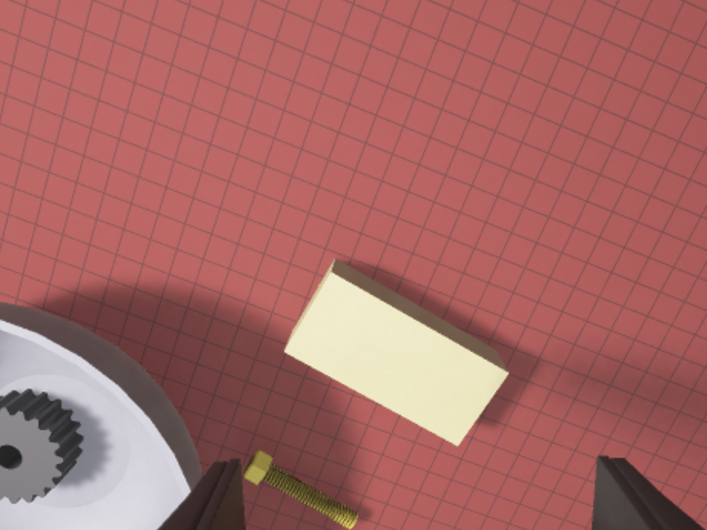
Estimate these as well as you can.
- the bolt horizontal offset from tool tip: Left by 43 millimeters.
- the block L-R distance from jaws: Left by 1 millimeter.
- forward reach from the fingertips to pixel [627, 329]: 121 millimeters.
